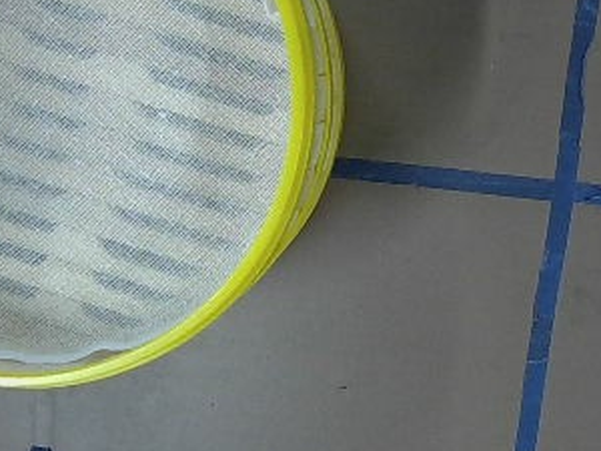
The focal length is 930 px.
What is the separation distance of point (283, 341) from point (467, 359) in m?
0.09

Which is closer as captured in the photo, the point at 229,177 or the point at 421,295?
the point at 229,177

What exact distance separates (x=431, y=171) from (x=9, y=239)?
18.9 centimetres

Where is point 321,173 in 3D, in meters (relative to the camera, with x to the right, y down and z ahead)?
(0.009, -0.022, 0.399)

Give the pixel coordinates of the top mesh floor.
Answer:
(25, 71)

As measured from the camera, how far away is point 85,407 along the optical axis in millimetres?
482

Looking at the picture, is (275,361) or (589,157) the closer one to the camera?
(589,157)

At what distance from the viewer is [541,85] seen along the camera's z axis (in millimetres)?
420

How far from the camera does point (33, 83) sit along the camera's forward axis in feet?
1.23

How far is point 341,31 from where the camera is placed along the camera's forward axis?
0.43 meters

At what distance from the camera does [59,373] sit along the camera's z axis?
349mm

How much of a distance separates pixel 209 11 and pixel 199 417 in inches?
8.42

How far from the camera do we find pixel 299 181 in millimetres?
329

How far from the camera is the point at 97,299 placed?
38.2 centimetres

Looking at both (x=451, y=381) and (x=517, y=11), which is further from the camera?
(x=451, y=381)

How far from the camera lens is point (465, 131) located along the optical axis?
0.43 meters

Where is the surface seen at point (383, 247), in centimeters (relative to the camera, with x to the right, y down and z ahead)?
(4.0, 1.1, 44.4)

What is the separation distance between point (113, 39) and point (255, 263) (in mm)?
109
